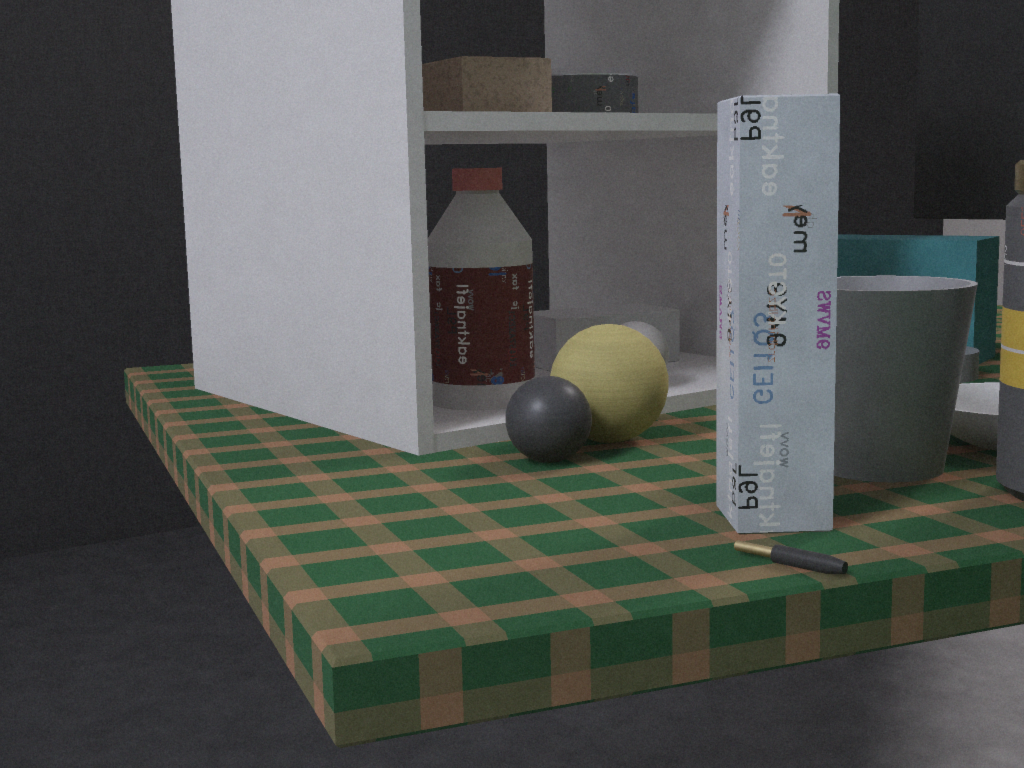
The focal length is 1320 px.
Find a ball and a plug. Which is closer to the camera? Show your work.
Ball: at (548, 419), depth ~ 66.2 cm
Plug: at (796, 557), depth ~ 49.5 cm
Comparison: 49.5 < 66.2
Closer: plug
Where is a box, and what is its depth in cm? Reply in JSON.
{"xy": [488, 84], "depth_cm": 75.9}
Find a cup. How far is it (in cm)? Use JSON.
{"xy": [898, 374], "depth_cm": 61.2}
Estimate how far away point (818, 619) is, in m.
0.480
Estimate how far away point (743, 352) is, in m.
0.532
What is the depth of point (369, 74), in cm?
70.7
